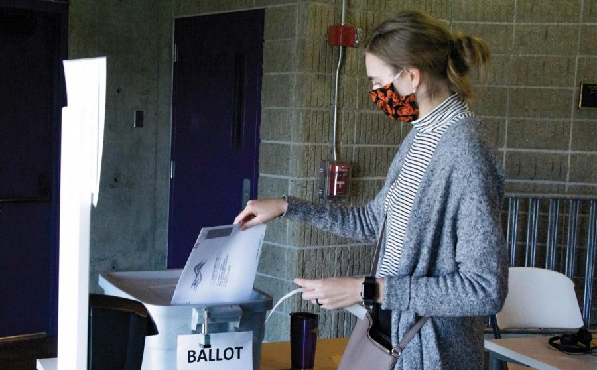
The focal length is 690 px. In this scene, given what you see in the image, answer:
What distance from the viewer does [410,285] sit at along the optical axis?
1357mm

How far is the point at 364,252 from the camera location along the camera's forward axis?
4.09m

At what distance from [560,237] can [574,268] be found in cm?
22

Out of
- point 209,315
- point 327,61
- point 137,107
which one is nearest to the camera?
point 209,315

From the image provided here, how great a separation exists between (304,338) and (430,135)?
2.07 feet

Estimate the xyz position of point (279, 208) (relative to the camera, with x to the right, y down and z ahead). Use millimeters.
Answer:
(-49, 61, 1786)

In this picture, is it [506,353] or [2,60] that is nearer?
[506,353]

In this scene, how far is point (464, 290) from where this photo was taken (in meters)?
1.32

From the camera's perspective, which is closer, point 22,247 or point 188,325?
point 188,325

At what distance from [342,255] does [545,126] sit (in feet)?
5.19

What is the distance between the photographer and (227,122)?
4.24 meters

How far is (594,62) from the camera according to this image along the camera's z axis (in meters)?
4.32

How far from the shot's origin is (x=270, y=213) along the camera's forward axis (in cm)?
175

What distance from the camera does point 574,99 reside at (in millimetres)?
4344

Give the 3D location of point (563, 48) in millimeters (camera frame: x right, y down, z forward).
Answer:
(1673, -865, 4340)

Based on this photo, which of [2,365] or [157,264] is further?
[157,264]

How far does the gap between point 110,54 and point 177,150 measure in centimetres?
77

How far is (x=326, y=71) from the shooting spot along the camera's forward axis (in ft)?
12.5

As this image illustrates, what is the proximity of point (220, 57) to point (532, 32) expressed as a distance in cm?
198

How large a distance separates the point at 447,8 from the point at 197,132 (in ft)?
5.82

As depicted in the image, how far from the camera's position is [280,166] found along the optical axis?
153 inches

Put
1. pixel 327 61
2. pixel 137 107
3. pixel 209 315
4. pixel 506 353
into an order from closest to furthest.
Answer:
pixel 209 315 < pixel 506 353 < pixel 327 61 < pixel 137 107

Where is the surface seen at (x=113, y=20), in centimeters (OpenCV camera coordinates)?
(-123, -109, 457)
